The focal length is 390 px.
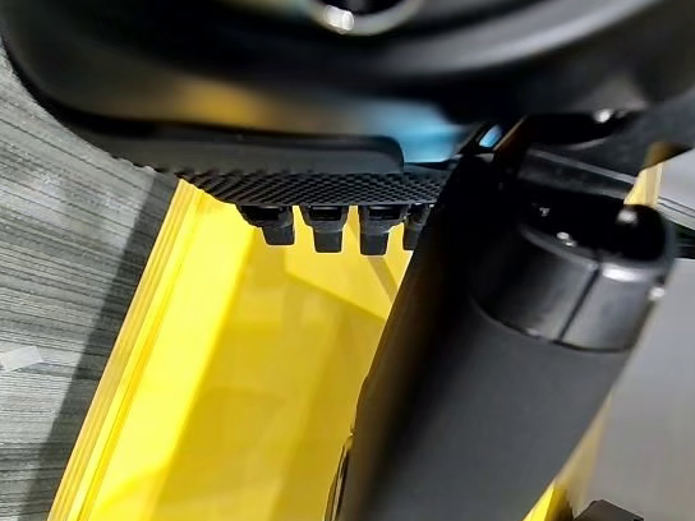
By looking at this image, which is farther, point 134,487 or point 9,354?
point 9,354

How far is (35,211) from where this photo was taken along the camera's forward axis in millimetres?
459

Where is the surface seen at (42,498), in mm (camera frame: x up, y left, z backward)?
(-311, 397, -495)

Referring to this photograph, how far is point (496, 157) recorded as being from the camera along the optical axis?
0.208 ft

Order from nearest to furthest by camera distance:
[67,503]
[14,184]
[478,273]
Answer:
[478,273] → [67,503] → [14,184]

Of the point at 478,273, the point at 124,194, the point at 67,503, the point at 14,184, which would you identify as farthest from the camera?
the point at 124,194

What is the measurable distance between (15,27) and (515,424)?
8.3 cm

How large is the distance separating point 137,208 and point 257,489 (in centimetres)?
42.2

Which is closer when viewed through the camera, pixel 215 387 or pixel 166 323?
pixel 166 323

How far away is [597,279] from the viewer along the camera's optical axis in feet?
0.155

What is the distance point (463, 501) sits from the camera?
0.071m

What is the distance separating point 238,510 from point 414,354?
571 millimetres

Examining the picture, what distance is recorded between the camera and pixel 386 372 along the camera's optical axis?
0.071 meters

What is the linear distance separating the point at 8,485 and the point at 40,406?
0.102 metres

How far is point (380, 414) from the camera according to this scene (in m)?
0.072

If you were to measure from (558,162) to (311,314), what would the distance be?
1.684 ft

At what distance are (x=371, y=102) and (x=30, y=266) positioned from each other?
21.94 inches

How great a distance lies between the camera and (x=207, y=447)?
0.463m

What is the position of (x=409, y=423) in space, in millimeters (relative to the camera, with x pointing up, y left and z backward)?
(-29, -11, -66)

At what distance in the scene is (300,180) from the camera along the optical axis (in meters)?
0.083

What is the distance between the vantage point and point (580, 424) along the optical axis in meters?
0.058

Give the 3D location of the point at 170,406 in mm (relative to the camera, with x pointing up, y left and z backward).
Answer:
(-161, 194, -422)

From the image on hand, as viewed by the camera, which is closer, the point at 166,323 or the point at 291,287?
the point at 166,323
